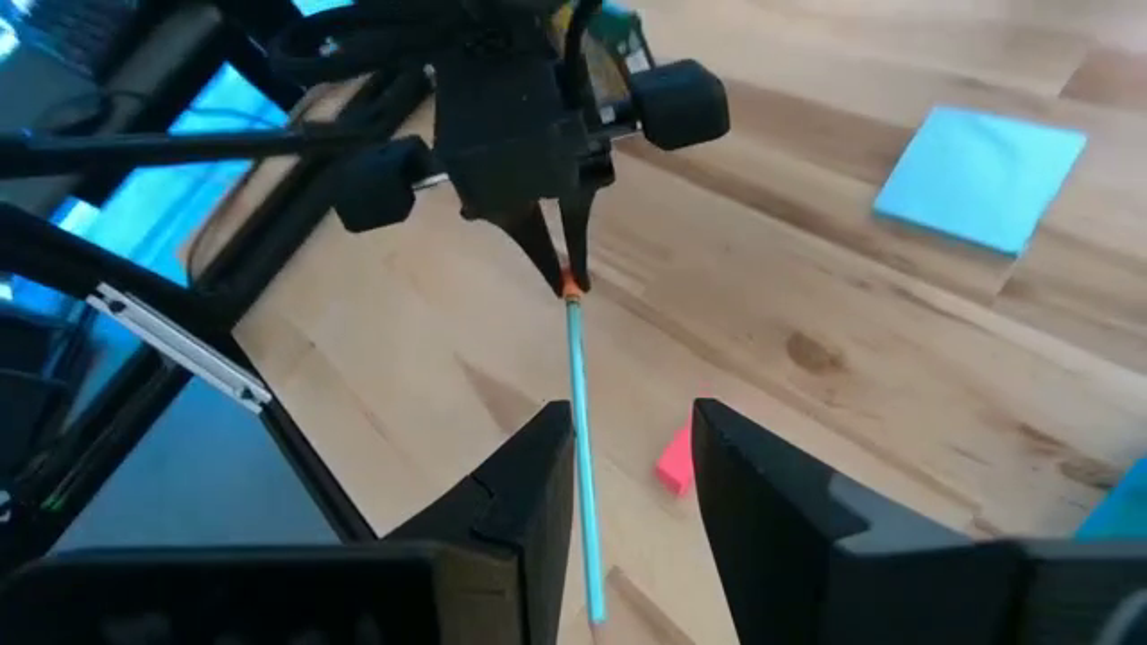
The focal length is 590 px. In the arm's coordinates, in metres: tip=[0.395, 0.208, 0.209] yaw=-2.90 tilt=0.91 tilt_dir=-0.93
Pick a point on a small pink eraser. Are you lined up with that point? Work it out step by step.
Small pink eraser: pixel (674, 464)
Where the gripper would land if lowered straight down: (805, 539)
Offset right in the image ≈ -0.060 m
Offset up in the image ≈ 0.041 m
Image right, in the arm's axes = (cos(yaw), sin(yaw)) = (cos(-2.90), sin(-2.90)) = (-0.971, -0.239)
Image up, in the arm's axes = (-sin(yaw), cos(yaw)) = (0.239, -0.971)
Move = offset right × image right + offset up × image up = -0.060 × (-0.971, -0.239) + 0.041 × (0.239, -0.971) = (0.068, -0.025) m
New position = tip + move = (0.395, 0.208) + (0.068, -0.025) = (0.463, 0.183) m
Length of the move = √(0.068² + (-0.025)²) = 0.072 m
Lined up (within 0.02 m)? 0.072 ≥ 0.02, so no
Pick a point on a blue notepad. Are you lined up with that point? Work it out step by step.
Blue notepad: pixel (986, 163)
Where the gripper would land if lowered straight down: (805, 539)
Offset right in the image ≈ 0.123 m
Offset up in the image ≈ 0.186 m
Image right, in the arm's axes = (cos(yaw), sin(yaw)) = (cos(-2.90), sin(-2.90)) = (-0.971, -0.239)
Image up, in the arm's axes = (-sin(yaw), cos(yaw)) = (0.239, -0.971)
Move = offset right × image right + offset up × image up = 0.123 × (-0.971, -0.239) + 0.186 × (0.239, -0.971) = (-0.075, -0.210) m
New position = tip + move = (0.395, 0.208) + (-0.075, -0.210) = (0.320, -0.002) m
Length of the move = √((-0.075)² + (-0.210)²) = 0.223 m
Lined up (within 0.02 m)? 0.223 ≥ 0.02, so no
